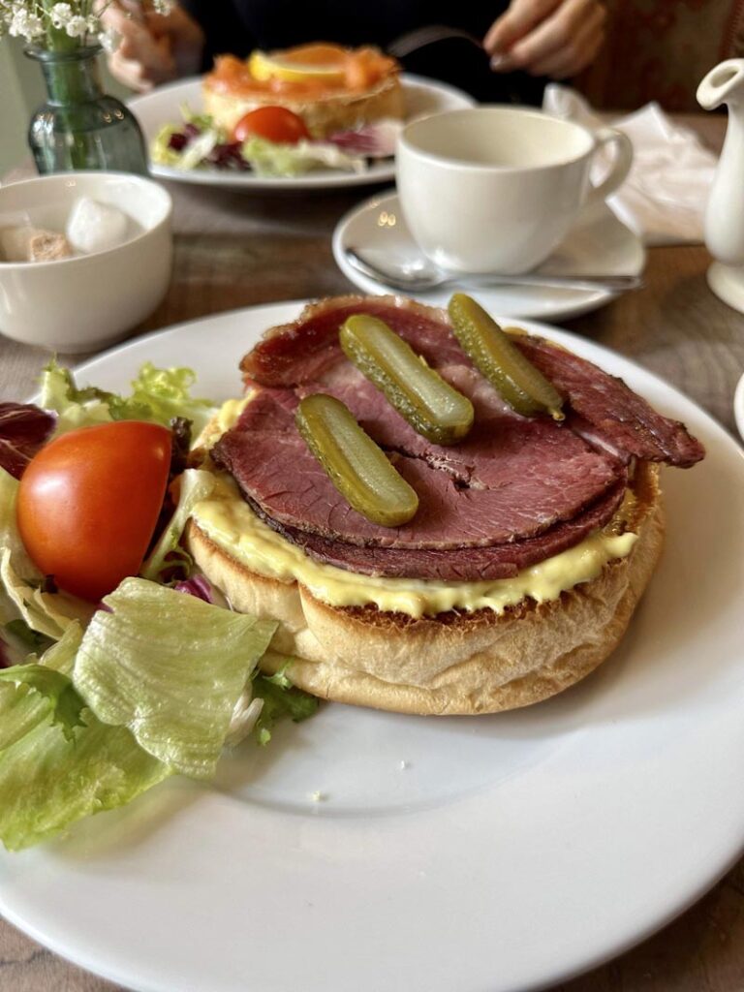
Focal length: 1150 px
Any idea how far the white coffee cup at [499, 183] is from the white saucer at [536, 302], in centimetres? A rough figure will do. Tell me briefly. Just about 5cm.
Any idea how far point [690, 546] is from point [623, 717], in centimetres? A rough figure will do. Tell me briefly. Just about 7cm.
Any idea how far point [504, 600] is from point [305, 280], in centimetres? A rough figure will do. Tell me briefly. Just about 25cm.
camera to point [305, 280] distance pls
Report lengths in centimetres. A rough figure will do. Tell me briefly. Point [305, 280] sits about 53cm away.
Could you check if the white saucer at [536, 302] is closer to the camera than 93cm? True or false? true
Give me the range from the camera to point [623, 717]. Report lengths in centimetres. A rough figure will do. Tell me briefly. Approximately 32cm.
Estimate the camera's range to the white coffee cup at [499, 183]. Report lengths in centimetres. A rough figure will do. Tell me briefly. About 46cm.
